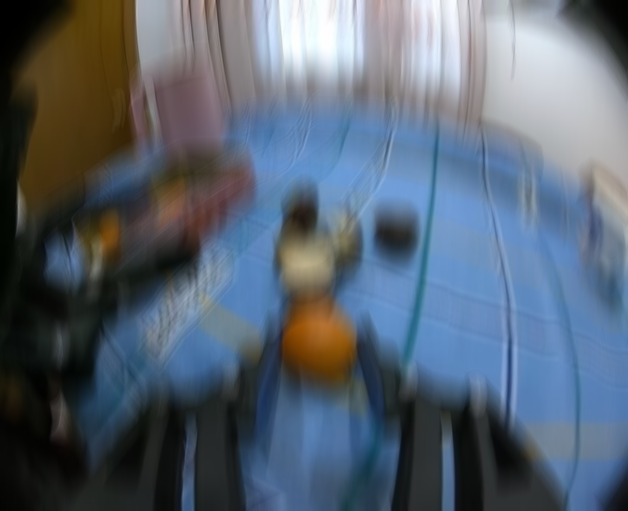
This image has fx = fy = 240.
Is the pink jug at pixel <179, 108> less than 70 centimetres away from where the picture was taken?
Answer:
Yep
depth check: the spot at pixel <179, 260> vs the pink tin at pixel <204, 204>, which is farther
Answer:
That's the pink tin at pixel <204, 204>.
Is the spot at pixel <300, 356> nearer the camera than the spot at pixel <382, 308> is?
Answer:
Yep
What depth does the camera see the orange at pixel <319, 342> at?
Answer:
Close to 10.5 centimetres.
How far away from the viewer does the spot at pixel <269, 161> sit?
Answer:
Roughly 33.6 centimetres.
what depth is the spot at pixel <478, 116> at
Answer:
153.4 centimetres, roughly.
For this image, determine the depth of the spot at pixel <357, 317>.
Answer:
The camera is 14.8 centimetres from the spot at pixel <357, 317>.
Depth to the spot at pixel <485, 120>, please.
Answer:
154.3 centimetres.
